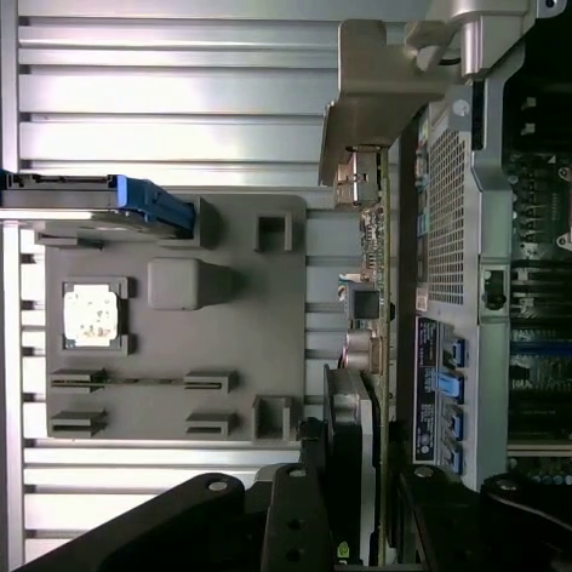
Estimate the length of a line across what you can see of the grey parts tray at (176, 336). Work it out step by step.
Real size ≈ 21.4 cm
Opposite edges: (47, 318), (304, 318)
Size in pixels = 304 − 47 = 257 px
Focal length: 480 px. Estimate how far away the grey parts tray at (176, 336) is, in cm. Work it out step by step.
Depth = focal length × real size / size in pixels = 480 × 21.4 / 257 = 40.0 cm
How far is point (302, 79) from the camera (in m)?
0.40
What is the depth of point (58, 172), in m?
0.40
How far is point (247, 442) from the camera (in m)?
0.41
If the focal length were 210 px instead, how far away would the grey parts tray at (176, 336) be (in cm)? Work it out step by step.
Depth = focal length × real size / size in pixels = 210 × 21.4 / 257 = 17.5 cm
